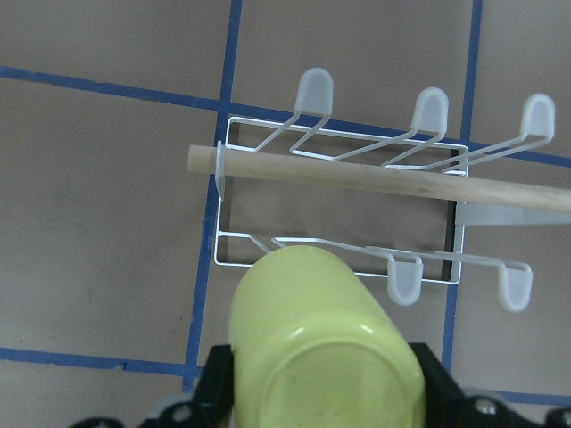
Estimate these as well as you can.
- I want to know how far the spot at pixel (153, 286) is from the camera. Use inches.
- About 14.4 inches
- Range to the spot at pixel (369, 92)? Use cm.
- About 39.6 centimetres
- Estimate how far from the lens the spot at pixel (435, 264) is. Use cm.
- About 39.7 centimetres
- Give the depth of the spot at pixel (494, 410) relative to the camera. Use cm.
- About 10.5 centimetres
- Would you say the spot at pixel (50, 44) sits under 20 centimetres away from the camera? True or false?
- False
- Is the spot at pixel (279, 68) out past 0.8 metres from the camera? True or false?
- False
